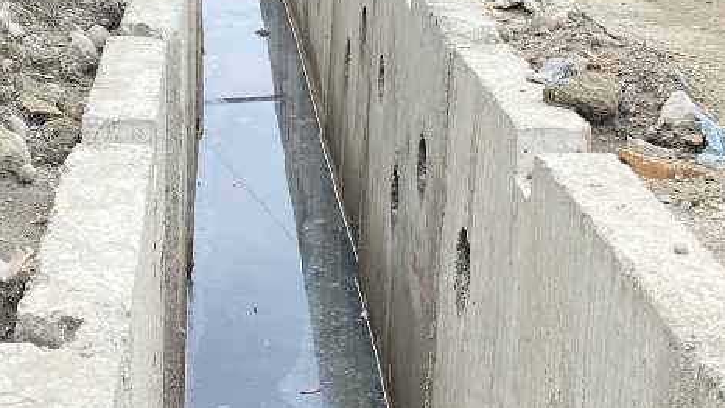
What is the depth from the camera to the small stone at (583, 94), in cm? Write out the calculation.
Opposite edges: (545, 85), (621, 102)
Actual span across the line of sight ≈ 16.9 cm
Span in pixels = sqrt((621 - 545)^2 + (102 - 85)^2) = 78 px
Focal length ≈ 1610 px
Depth = focal length * actual span / span in pixels = 1610 * 16.9 / 78 = 348.8 cm
